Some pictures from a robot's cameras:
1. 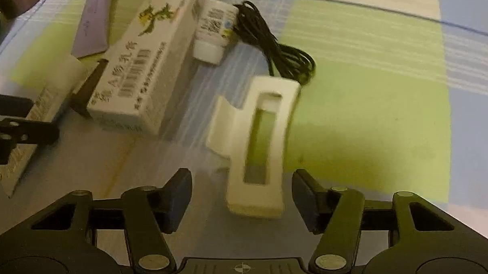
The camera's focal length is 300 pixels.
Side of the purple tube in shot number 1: left.
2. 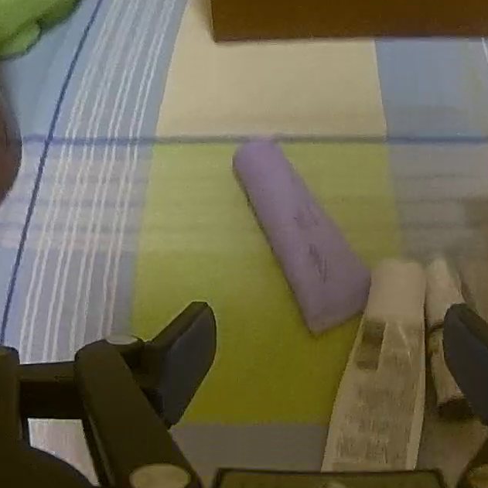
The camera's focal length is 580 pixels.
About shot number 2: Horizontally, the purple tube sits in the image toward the right.
